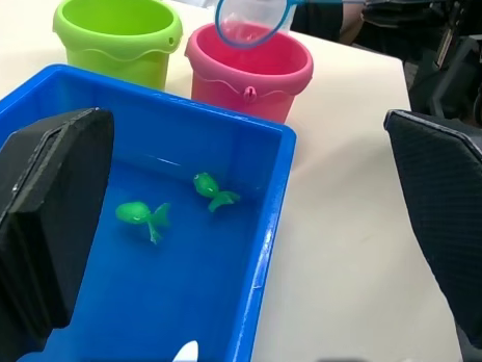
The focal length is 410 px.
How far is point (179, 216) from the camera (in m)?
0.303
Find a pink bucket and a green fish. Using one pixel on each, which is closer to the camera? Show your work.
Pink bucket: at (257, 82), depth ≈ 32.1 cm
Green fish: at (134, 212), depth ≈ 27.7 cm
Comparison: 27.7 < 32.1
Closer to the camera: green fish
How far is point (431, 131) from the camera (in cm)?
7.9
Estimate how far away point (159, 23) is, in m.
0.406
